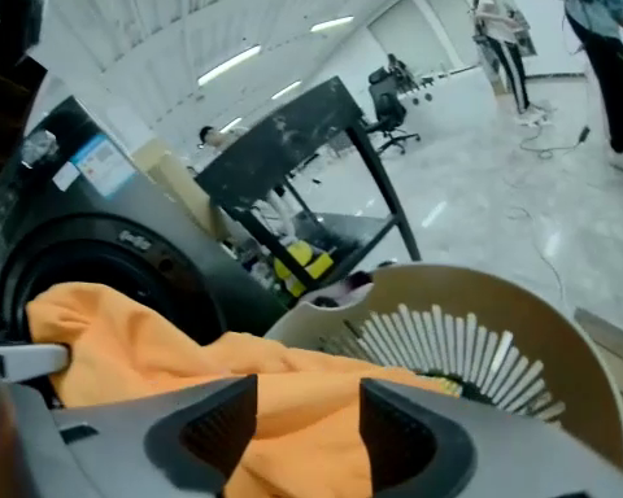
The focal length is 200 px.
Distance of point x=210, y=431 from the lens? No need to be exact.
5 centimetres
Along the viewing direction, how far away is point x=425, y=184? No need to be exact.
146 centimetres
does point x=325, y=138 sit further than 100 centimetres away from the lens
No
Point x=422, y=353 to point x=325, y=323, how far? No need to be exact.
17 centimetres
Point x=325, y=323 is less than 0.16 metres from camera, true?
No
